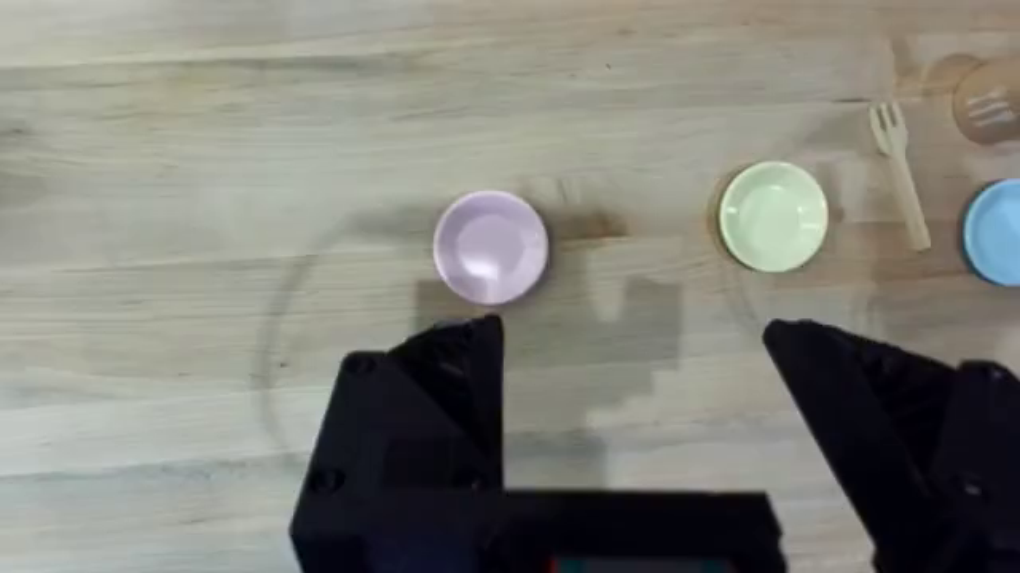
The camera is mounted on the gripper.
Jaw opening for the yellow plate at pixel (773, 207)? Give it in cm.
8.0 cm
